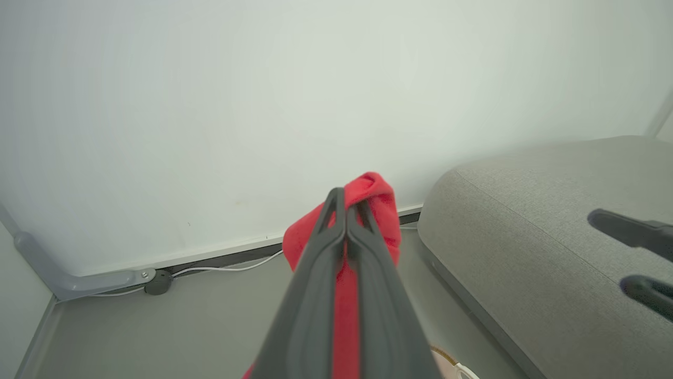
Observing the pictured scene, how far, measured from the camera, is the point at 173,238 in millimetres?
614

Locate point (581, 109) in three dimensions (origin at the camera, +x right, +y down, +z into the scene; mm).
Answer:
(806, -240, 800)

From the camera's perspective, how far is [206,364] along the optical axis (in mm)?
470

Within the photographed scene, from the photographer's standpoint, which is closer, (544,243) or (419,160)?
(544,243)

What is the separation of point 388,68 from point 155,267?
27.53 inches

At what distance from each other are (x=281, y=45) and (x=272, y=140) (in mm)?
190

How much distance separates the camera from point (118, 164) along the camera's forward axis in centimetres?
47.8

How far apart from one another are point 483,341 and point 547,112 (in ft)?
2.236

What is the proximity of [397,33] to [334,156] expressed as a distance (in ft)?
0.957

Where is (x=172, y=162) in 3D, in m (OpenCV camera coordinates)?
(-0.341, -0.041, 0.522)

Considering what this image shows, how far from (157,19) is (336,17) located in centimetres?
29.7

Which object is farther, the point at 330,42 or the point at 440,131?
the point at 440,131

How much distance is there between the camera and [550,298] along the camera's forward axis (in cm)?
39.5

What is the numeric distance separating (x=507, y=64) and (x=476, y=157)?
0.871 feet

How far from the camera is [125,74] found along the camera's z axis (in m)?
0.412

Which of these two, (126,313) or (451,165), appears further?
(451,165)

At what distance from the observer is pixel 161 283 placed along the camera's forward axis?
0.564m

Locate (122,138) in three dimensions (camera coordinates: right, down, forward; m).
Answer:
(-0.397, -0.083, 0.459)

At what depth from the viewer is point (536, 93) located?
0.701 meters

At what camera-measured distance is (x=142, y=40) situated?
1.306 ft

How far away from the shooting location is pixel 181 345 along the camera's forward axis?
49.0cm
